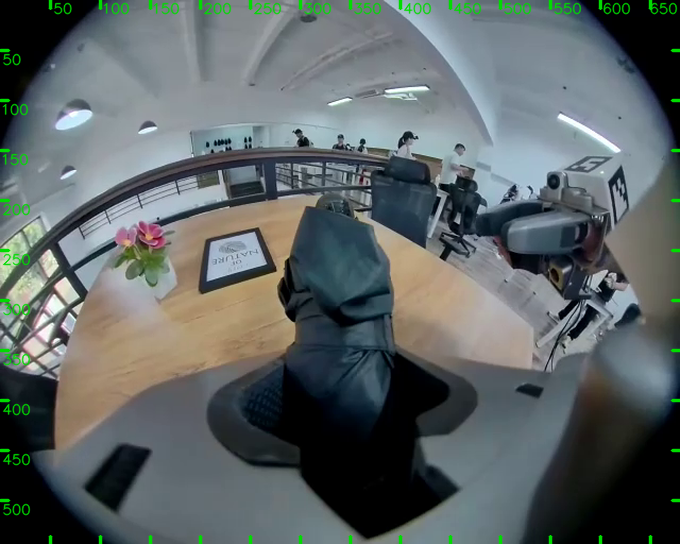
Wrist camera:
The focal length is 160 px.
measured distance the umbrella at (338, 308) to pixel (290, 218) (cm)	51.7
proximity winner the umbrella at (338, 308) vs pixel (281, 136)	umbrella at (338, 308)
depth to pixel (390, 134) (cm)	395.8
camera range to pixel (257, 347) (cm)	19.1
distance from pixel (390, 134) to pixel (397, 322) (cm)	584.3
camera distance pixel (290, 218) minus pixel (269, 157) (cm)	-10.2
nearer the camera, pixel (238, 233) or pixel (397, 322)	pixel (397, 322)
